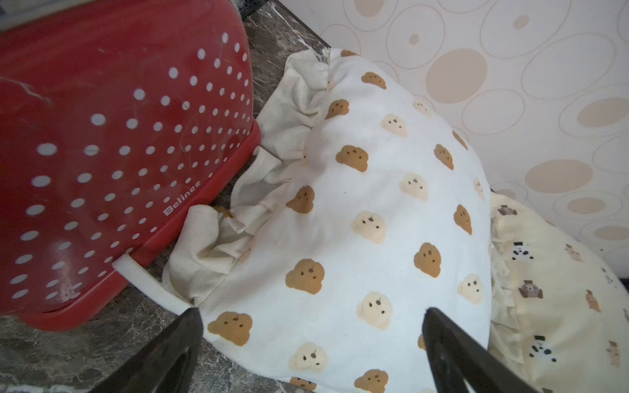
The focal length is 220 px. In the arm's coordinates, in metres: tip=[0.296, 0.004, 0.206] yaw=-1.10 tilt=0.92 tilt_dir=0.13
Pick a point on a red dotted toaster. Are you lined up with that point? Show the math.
Red dotted toaster: at (119, 152)
Going straight down, the gripper lands at: (258, 304)
Gap right in the image ≈ -0.103 m
Gap up in the image ≈ 0.084 m
Image right, in the arm's axes = (cos(yaw), sin(yaw)) = (cos(-1.10), sin(-1.10)) = (0.454, -0.891)
Image up, in the arm's axes = (-sin(yaw), cos(yaw)) = (0.891, 0.454)
Move = gap right × image right + gap up × image up = -0.103 × (0.454, -0.891) + 0.084 × (0.891, 0.454) = (0.028, 0.130) m
New position = tip + move = (0.296, 0.004) + (0.028, 0.130) = (0.324, 0.134) m
Length of the move = √(0.028² + 0.130²) = 0.133 m
Lined up (within 0.02 m)? 0.133 ≥ 0.02, so no
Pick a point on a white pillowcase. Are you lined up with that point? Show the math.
White pillowcase: at (374, 238)
Going straight down, the gripper lands at: (258, 304)
Gap right in the image ≈ 0.111 m
Gap up in the image ≈ 0.058 m
Image right, in the arm's axes = (cos(yaw), sin(yaw)) = (cos(-1.10), sin(-1.10)) = (0.454, -0.891)
Image up, in the arm's axes = (-sin(yaw), cos(yaw)) = (0.891, 0.454)
Move = gap right × image right + gap up × image up = 0.111 × (0.454, -0.891) + 0.058 × (0.891, 0.454) = (0.102, -0.073) m
New position = tip + move = (0.296, 0.004) + (0.102, -0.073) = (0.398, -0.069) m
Length of the move = √(0.102² + (-0.073)²) = 0.125 m
Lined up (within 0.02 m)? 0.125 ≥ 0.02, so no
